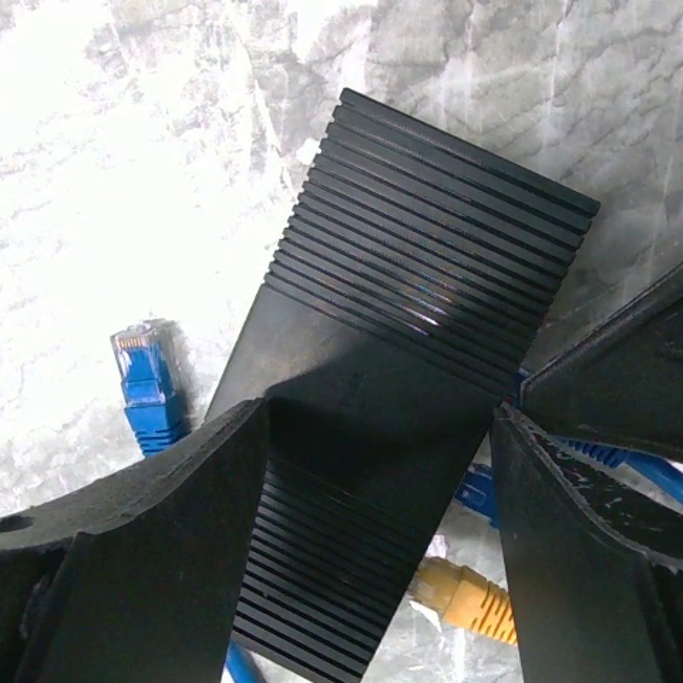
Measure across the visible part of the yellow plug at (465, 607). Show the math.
True size ≈ 1.4 cm
Edges: (457, 625), (482, 576)
Apparent size = √((482 - 457)² + (625 - 576)²) = 55 px
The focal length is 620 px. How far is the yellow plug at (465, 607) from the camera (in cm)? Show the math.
Distance from the camera = focal length · true size / apparent size = 620 · 1.4 / 55 = 15.8 cm
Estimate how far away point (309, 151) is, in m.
0.170
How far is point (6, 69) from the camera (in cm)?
16.8
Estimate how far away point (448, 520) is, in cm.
19.0
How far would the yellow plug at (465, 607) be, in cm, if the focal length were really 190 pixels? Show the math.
Distance from the camera = focal length · true size / apparent size = 190 · 1.4 / 55 = 4.8 cm
